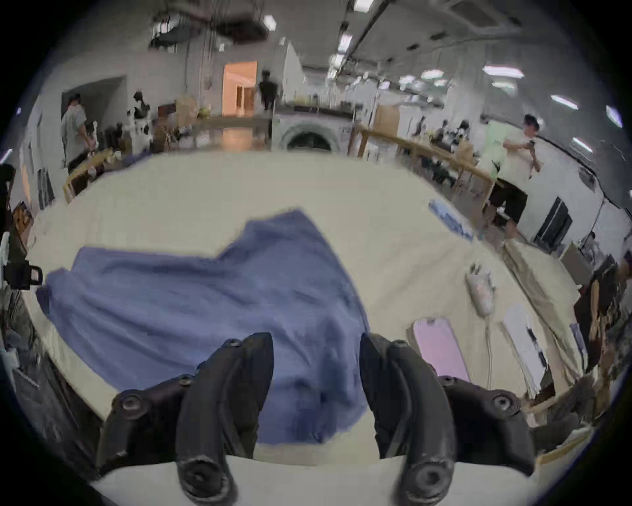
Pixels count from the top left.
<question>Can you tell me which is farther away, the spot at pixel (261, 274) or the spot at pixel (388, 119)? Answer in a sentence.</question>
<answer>Depth comparison of the spot at pixel (261, 274) and the spot at pixel (388, 119): the farther is the spot at pixel (388, 119).</answer>
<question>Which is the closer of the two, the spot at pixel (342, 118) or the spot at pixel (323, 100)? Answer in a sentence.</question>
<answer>Between the spot at pixel (342, 118) and the spot at pixel (323, 100), the one more in the foreground is the spot at pixel (342, 118).</answer>
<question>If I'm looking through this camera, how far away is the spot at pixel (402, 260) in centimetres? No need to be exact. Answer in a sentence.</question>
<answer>From where the picture was taken, the spot at pixel (402, 260) is about 34 centimeters away.</answer>
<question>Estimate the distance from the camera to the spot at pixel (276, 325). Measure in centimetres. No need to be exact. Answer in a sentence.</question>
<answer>From where the picture was taken, the spot at pixel (276, 325) is about 21 centimeters away.</answer>
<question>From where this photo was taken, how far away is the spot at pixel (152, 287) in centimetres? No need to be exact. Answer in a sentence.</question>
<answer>Seen from the camera, the spot at pixel (152, 287) lies at a depth of 21 centimeters.</answer>
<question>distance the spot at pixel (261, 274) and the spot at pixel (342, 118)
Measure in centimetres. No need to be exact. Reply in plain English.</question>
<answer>Straight-line distance, the spot at pixel (261, 274) to the spot at pixel (342, 118): 132 centimeters.</answer>
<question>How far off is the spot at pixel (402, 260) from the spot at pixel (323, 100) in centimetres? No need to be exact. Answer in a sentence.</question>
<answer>The spot at pixel (323, 100) and the spot at pixel (402, 260) are 770 centimeters apart.</answer>
